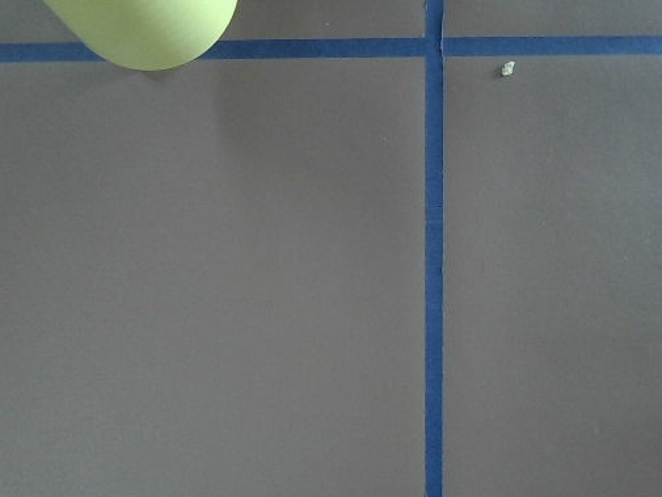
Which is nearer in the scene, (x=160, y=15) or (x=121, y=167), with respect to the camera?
(x=160, y=15)

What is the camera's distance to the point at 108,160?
0.336 metres

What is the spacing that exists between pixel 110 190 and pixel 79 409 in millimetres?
125

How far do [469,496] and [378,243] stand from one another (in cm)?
15.5

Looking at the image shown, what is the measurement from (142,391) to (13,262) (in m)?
0.100

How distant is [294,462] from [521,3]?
280mm

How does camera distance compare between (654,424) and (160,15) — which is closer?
(160,15)

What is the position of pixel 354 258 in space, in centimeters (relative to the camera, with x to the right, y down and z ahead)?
(1.3, 0.6, 33.6)

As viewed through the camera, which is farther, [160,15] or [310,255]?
[310,255]

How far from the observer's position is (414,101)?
0.330 m

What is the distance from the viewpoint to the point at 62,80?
1.096ft

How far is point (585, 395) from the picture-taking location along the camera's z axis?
1.106 feet

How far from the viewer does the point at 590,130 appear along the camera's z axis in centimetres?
32.8

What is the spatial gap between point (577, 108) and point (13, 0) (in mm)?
305

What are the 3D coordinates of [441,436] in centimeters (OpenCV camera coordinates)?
(6.3, 10.7, 34.1)

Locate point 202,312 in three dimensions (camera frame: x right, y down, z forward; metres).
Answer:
(-0.071, 0.036, 0.340)

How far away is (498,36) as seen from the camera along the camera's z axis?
1.072 ft

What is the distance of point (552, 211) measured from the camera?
331 millimetres

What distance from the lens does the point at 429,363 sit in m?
0.338

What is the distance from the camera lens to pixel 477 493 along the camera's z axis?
0.342 metres

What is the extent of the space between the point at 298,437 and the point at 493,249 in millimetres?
152
